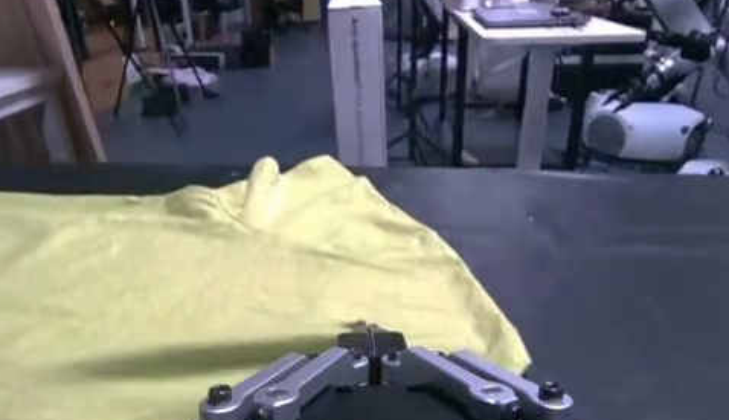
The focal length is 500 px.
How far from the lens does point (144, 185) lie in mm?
491

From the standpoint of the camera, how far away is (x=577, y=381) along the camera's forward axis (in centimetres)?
26.1

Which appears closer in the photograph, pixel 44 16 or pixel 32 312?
pixel 32 312

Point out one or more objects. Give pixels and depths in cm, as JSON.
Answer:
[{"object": "cloth", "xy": [127, 297], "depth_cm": 32.7}]

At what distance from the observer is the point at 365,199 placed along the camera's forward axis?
0.446m

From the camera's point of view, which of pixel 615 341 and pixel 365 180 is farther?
pixel 365 180

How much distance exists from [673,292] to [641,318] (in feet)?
0.131

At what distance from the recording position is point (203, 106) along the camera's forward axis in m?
3.804

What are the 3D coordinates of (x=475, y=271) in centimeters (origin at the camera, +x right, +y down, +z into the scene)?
(7.6, 4.2, 34.7)

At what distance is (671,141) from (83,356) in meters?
2.645

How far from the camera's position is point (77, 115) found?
1101 mm

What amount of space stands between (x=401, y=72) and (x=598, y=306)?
11.389ft

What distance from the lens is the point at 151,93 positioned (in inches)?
141.86

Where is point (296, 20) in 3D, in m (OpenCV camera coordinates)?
(-0.929, -2.576, 6.855)

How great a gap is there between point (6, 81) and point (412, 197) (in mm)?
997

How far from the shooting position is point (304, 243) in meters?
0.381

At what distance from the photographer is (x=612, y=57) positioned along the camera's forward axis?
3420mm

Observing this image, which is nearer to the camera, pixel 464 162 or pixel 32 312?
pixel 32 312
